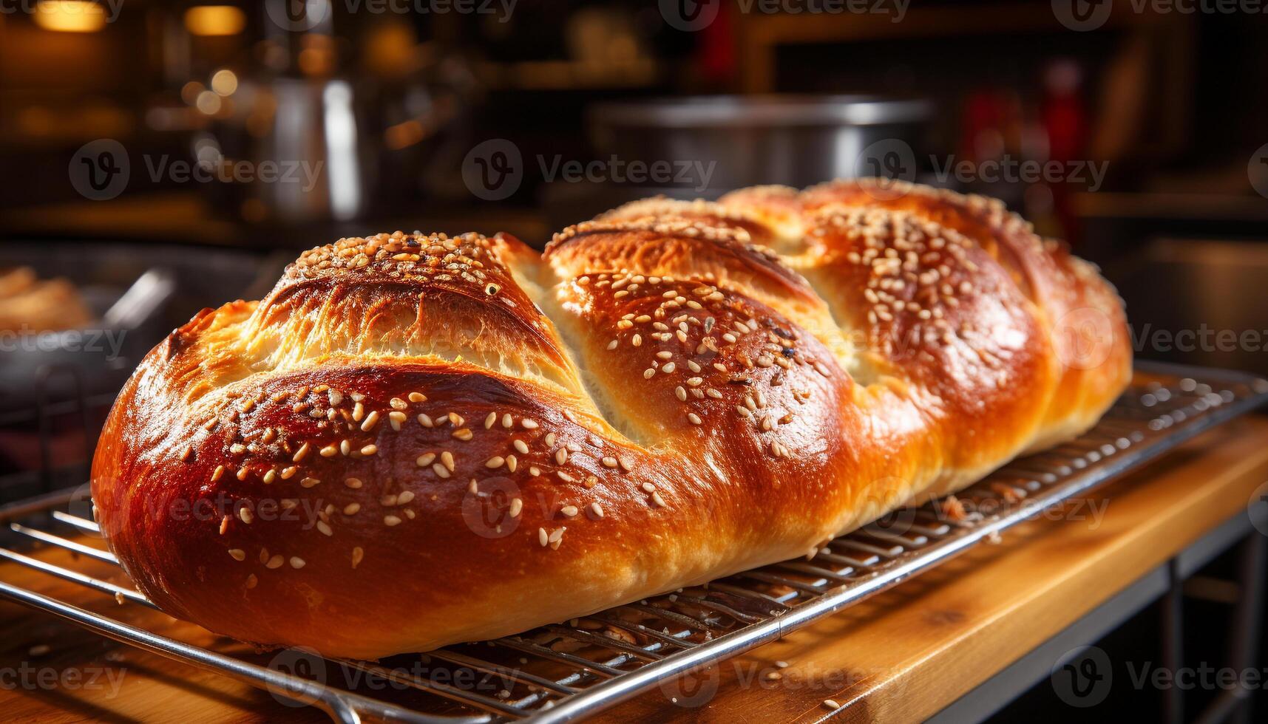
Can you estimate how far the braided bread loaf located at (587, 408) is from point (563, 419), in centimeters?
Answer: 1.1
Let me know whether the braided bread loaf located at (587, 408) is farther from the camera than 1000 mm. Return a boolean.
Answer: false
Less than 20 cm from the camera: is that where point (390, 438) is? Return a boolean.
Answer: false
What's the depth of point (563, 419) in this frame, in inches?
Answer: 19.7
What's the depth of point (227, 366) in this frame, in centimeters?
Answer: 50.5
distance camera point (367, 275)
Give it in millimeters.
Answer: 509
